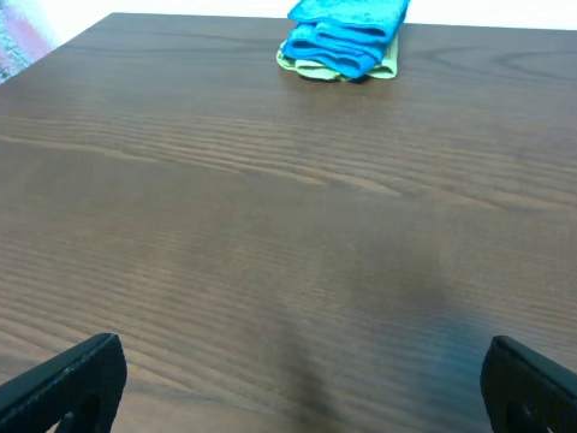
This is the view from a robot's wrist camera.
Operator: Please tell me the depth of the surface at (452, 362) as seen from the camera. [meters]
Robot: 0.216 meters
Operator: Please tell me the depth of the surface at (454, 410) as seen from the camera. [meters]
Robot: 0.200 meters
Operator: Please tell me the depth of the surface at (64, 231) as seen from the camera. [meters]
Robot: 0.313 meters
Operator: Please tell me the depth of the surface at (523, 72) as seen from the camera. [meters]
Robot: 0.422 meters
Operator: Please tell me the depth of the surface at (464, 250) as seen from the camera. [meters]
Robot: 0.267 meters
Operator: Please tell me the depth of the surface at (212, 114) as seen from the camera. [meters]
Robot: 0.413 meters
